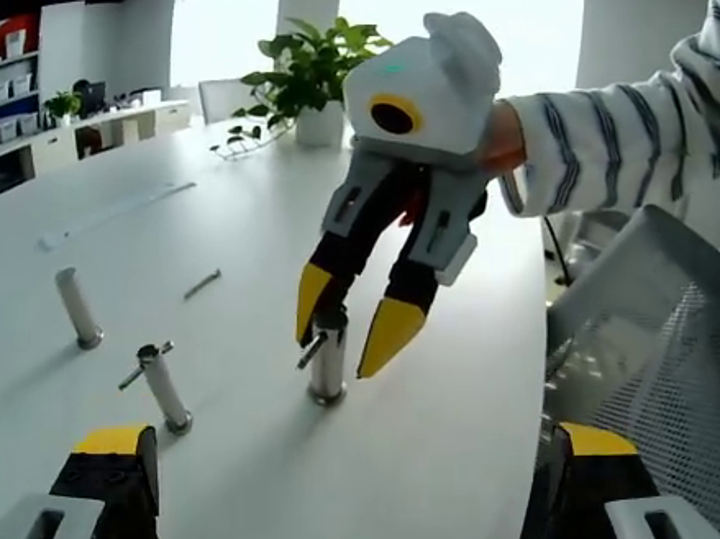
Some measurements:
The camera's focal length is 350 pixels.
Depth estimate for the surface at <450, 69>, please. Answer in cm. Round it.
14 centimeters
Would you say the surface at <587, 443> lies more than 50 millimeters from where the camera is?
yes
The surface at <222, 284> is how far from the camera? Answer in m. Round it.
0.31 meters
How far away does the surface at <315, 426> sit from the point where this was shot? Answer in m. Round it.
0.19 meters
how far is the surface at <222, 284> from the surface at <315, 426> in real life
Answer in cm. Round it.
18 centimeters
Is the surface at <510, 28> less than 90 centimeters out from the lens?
no
